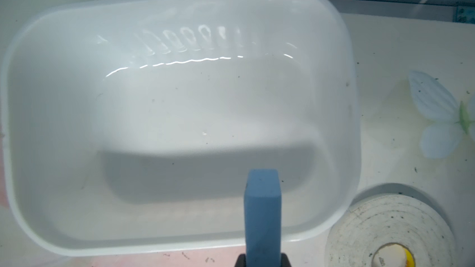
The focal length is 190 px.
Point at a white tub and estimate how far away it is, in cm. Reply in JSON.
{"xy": [161, 92], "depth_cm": 20.1}
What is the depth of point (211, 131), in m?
0.199
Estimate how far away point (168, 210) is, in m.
0.198
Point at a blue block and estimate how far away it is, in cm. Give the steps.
Location: (258, 256)
Edges: (246, 242), (280, 242)
Size in pixels = 280 - 246 = 34 px
True size ≈ 1.3 cm
Depth = focal length · true size / size in pixels = 190 · 1.3 / 34 = 7.3 cm
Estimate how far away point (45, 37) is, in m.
0.160
